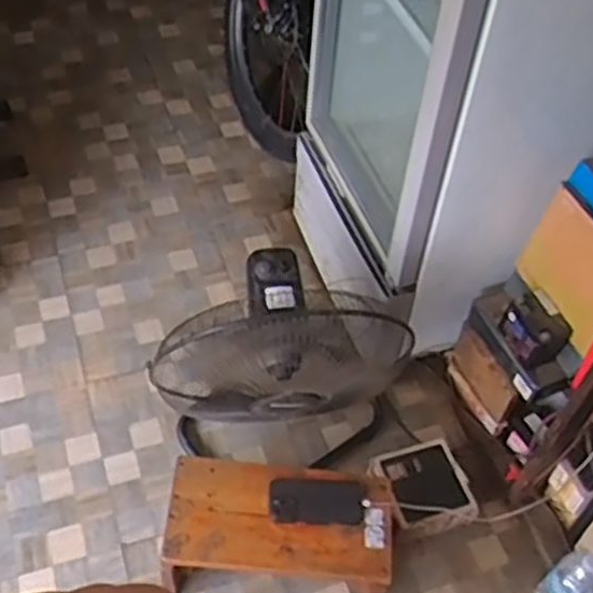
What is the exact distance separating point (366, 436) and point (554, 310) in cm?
50.6

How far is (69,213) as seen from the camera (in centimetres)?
210.9

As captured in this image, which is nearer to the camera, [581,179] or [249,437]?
[581,179]

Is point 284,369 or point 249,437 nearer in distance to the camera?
point 284,369

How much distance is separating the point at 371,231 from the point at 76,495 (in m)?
0.822

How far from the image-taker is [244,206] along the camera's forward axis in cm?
215.9

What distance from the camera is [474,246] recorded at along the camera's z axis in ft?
5.374

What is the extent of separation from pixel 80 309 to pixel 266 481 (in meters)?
0.749

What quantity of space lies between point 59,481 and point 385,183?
94.3cm

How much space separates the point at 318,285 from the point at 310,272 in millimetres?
55

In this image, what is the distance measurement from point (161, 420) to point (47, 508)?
0.305 metres

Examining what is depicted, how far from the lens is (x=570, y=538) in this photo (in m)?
1.640

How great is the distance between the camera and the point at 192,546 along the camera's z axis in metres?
1.355

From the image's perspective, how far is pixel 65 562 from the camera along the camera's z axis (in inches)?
60.83

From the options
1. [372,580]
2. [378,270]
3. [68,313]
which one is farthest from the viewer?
[68,313]

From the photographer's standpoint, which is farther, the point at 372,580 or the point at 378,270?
the point at 378,270

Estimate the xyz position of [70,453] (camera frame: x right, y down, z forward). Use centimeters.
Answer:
(-48.3, 33.6, 168.3)

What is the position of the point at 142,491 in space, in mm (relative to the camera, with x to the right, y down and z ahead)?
(-326, 412, 1665)

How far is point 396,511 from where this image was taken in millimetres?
1532

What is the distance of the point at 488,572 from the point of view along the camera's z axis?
5.257ft

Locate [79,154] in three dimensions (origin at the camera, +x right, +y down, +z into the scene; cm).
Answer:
(-61.1, -39.9, 223.2)

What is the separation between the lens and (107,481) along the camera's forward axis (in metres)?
1.668

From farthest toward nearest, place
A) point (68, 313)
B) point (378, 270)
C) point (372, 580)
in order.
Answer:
point (68, 313) → point (378, 270) → point (372, 580)
